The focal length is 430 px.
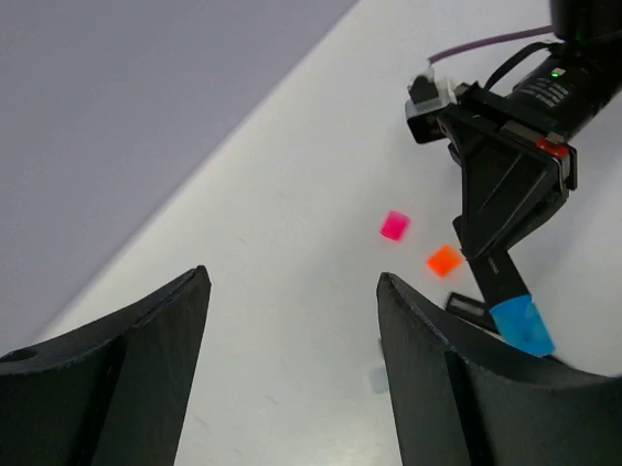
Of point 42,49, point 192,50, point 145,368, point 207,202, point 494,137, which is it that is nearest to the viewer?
point 145,368

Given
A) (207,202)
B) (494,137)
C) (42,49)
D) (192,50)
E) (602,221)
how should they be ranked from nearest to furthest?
(494,137), (42,49), (602,221), (192,50), (207,202)

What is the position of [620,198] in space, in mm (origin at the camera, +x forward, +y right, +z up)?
(482, 349, 39)

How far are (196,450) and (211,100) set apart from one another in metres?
0.454

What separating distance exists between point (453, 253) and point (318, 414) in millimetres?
234

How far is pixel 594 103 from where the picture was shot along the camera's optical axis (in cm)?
29.9

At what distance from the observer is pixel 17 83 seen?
16.58 inches

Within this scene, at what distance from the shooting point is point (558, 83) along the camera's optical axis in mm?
299

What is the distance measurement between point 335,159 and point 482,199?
12.35 inches

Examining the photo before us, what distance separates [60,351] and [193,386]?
1.504ft

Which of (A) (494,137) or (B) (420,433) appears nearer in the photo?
(B) (420,433)

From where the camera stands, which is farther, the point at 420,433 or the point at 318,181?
the point at 318,181

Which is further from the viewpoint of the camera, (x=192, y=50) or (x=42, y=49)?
(x=192, y=50)

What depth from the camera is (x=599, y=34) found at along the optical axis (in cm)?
27.8

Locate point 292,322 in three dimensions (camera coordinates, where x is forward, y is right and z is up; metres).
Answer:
(0.506, -0.021, -0.104)

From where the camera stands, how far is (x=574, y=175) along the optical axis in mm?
293

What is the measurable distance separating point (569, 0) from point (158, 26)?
0.422m

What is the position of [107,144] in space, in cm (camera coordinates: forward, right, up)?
(53.2, -25.3, 11.0)

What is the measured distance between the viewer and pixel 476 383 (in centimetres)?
6.5

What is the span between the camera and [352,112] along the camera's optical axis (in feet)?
2.022

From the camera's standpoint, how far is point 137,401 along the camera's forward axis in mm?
90

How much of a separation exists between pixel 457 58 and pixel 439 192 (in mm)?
221

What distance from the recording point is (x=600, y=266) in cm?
45.7
